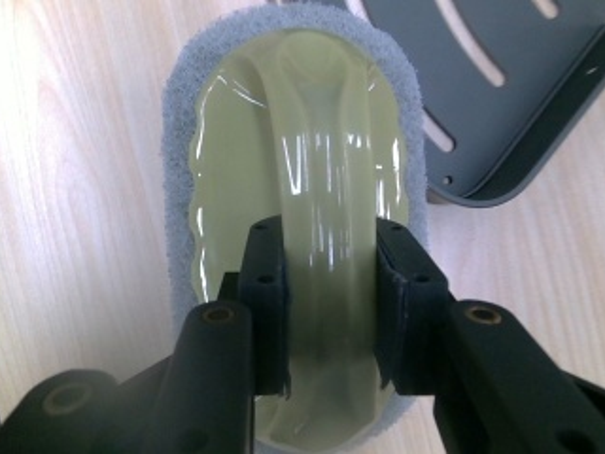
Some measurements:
1. Where in the image do you see the can, and how far from the camera (in cm)?
There isn't a can in this view.
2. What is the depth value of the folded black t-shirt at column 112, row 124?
I don't see the folded black t-shirt anywhere in the frame.
3. Where along the depth axis is point column 500, row 167, counting from the camera?
Around 20.6 cm.
4. Depth to point column 214, row 218, please.
11.6 cm.
5. Find the distance between the scrubber at column 295, row 178 and the camera.
8.8 cm from the camera.
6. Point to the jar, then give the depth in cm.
I can't tell, because I don't see any jar.
